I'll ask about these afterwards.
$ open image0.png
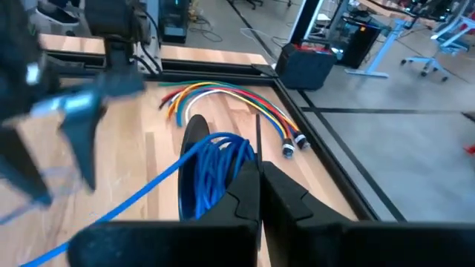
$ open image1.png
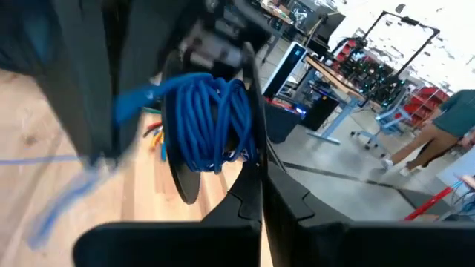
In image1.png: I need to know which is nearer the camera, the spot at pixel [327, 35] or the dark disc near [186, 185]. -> the dark disc near [186, 185]
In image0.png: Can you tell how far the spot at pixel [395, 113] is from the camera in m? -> approximately 2.44 m
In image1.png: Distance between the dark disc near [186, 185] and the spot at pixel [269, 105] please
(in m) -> approximately 2.11 m
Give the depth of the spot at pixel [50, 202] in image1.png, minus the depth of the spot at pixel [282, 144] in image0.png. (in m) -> -0.21 m
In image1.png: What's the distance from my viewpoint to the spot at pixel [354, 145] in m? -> approximately 3.78 m
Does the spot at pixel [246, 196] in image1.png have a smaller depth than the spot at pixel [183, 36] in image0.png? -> yes
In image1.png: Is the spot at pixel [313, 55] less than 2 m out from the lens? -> no
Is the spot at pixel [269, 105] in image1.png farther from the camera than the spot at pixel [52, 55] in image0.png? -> yes
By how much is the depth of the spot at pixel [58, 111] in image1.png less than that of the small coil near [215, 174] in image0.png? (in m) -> 0.04 m
